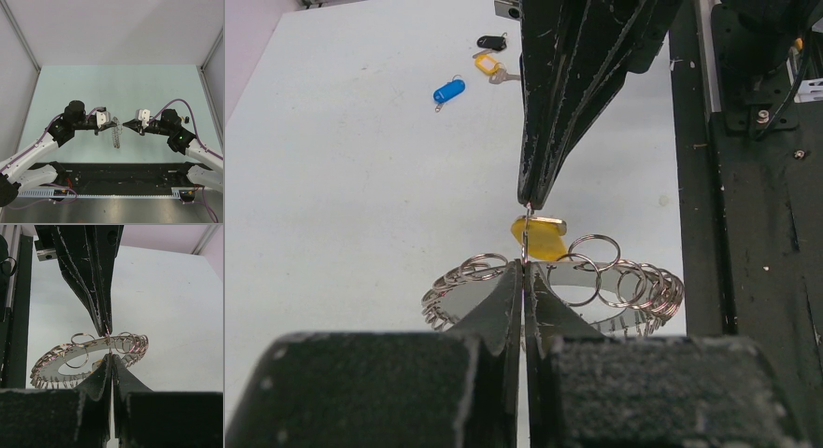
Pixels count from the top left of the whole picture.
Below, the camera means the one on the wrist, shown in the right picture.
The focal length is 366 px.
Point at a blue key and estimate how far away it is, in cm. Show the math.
Pixel: (447, 91)
Edge pixels: (436, 101), (462, 80)
Apparent size = √((462 − 436)² + (101 − 80)²) = 33 px
Physical size ≈ 4.8 cm
Depth = focal length × physical size ÷ apparent size = 366 × 4.8 ÷ 33 = 53.2 cm
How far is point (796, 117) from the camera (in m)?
0.386
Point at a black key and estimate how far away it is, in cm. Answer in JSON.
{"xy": [491, 42], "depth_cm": 54.0}
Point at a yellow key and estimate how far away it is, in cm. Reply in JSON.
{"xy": [540, 239], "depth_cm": 16.7}
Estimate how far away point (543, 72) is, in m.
0.139
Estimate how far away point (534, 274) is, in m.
0.129
